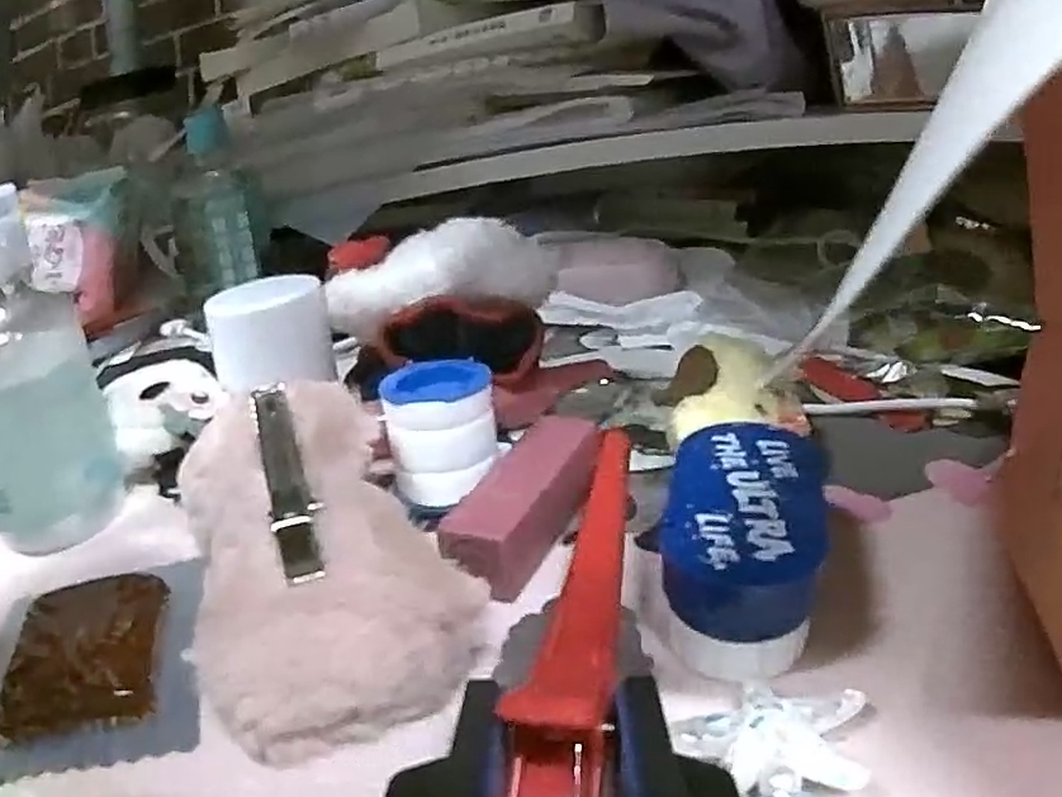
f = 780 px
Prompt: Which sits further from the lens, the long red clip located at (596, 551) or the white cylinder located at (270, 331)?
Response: white cylinder

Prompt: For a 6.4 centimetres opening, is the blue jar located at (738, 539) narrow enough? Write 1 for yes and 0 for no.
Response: 1

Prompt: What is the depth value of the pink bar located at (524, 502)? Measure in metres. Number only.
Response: 0.176

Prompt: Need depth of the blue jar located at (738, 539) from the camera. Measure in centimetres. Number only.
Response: 14.5

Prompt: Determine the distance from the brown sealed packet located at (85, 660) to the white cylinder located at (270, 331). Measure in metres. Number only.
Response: 0.116

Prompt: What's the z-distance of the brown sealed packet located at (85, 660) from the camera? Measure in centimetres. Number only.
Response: 15.2

